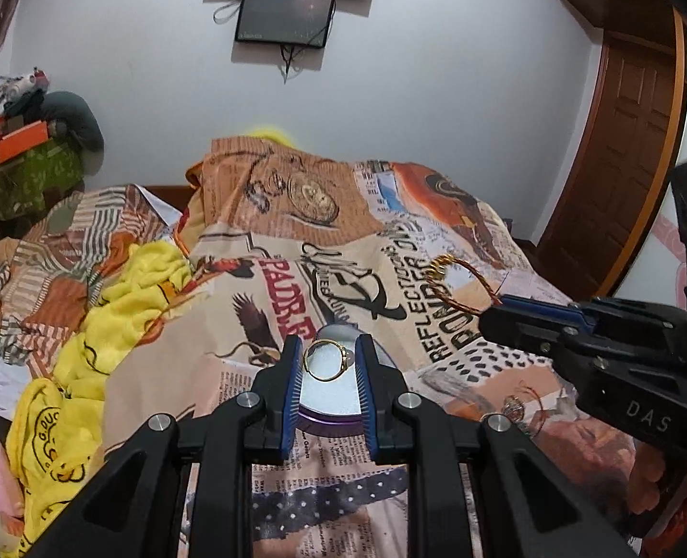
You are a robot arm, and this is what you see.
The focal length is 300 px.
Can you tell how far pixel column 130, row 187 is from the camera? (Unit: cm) Seen from the camera, pixel column 130, row 187 lies at a depth of 70.4 centimeters.
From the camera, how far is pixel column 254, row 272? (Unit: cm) The camera's distance to pixel column 254, row 272 comes out to 32.0 centimeters.
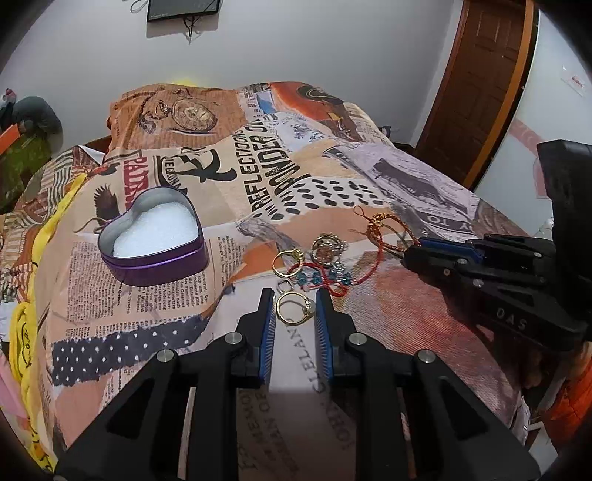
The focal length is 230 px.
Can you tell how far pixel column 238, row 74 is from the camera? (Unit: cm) Seen from the camera, pixel column 238, row 74 lies at a depth of 108.1 centimeters.
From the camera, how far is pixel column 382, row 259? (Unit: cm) The camera's distance to pixel column 382, row 259 comes out to 16.4 centimeters.
